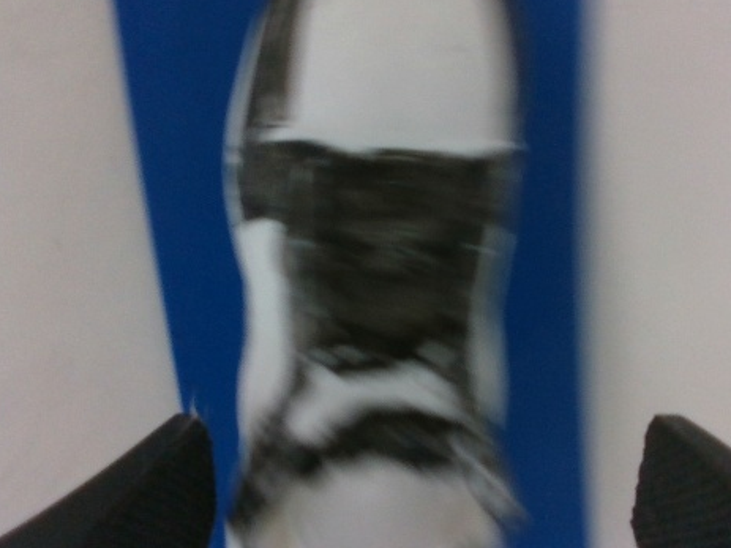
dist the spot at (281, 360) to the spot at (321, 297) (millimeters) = 13
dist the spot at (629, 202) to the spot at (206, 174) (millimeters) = 95
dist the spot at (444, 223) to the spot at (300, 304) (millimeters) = 26
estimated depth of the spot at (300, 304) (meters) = 0.111
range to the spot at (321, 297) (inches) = 4.4
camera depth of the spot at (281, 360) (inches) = 4.5
